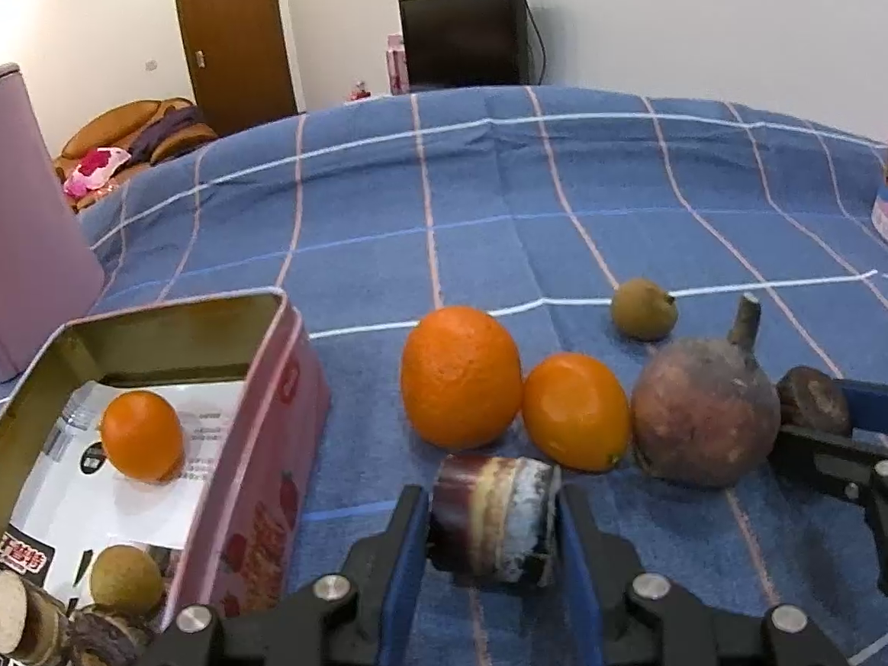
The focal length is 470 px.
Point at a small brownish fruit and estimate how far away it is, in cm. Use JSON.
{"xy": [706, 408], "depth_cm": 12.1}
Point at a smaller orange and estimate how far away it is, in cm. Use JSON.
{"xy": [138, 429], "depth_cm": 13.7}
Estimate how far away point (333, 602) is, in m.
0.07
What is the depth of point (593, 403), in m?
0.14
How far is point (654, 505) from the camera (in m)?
0.14
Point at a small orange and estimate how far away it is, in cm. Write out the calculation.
Pixel: (574, 405)
Edge pixels: (576, 353), (576, 469)
Size in pixels = 469 − 353 = 116 px
Physical size ≈ 3.7 cm
Depth = focal length × physical size / size in pixels = 470 × 3.7 / 116 = 15.0 cm
